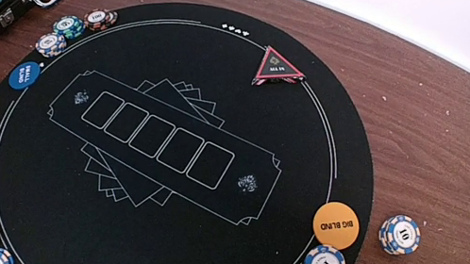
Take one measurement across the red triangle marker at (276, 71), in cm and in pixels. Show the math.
True span ~ 5.1 cm
Edges: (260, 65), (297, 81)
Span in the image = sqrt((297 - 260)**2 + (81 - 65)**2) = 40 px
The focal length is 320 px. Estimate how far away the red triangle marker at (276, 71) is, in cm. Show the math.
Depth = focal length * true span / span in the image = 320 * 5.1 / 40 = 40.8 cm
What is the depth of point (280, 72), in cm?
37.9
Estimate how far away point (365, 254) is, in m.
0.274
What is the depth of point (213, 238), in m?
0.283
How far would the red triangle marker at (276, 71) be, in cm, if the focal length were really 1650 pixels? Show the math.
Depth = focal length * true span / span in the image = 1650 * 5.1 / 40 = 210.4 cm
